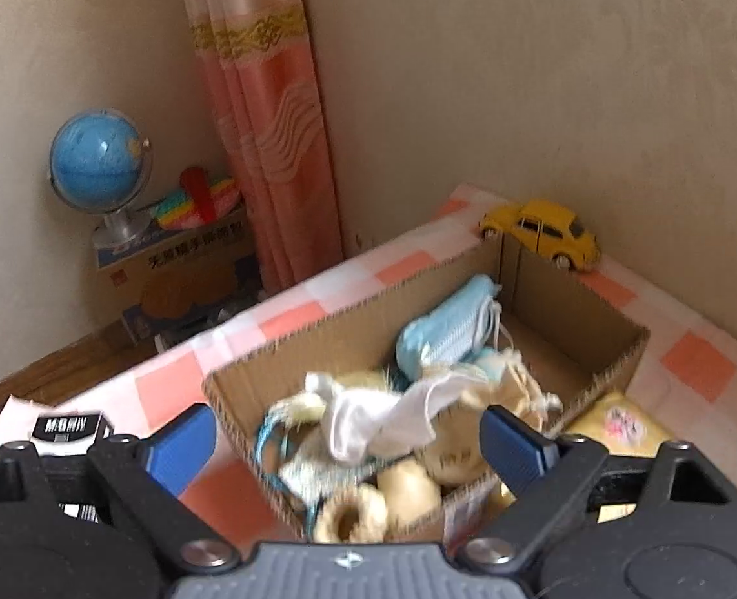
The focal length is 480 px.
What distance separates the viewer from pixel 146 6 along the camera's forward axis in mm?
820

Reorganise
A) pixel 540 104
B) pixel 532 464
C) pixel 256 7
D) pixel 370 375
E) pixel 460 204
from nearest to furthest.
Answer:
pixel 532 464, pixel 370 375, pixel 540 104, pixel 460 204, pixel 256 7

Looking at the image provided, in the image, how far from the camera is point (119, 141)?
79.2cm

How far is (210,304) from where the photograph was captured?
101.4 centimetres

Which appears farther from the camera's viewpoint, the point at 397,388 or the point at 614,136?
the point at 614,136

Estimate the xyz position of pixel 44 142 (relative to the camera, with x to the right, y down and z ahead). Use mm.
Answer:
(-704, -346, 839)

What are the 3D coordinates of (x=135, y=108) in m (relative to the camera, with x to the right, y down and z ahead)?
(-0.519, -0.431, 0.927)

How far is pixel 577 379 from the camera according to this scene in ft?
1.014

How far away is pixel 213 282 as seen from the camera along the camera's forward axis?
99.1 cm

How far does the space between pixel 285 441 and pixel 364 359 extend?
74 millimetres

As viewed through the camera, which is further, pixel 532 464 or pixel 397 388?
pixel 397 388

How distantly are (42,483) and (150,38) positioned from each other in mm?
1087

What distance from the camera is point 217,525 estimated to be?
0.257 metres

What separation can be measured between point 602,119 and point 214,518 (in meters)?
0.423

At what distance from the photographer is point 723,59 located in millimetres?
236

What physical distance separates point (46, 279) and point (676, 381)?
4.005 ft

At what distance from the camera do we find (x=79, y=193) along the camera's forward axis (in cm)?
78.7

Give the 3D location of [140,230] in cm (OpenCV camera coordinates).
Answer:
(-48.1, -14.6, 93.0)

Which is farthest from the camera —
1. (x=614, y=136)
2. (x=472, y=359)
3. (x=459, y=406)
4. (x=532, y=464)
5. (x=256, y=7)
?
(x=256, y=7)

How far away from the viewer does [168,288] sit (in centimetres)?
93.6

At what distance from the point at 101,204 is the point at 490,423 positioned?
0.924 m

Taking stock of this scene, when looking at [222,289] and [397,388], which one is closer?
[397,388]

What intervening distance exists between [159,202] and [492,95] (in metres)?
0.843
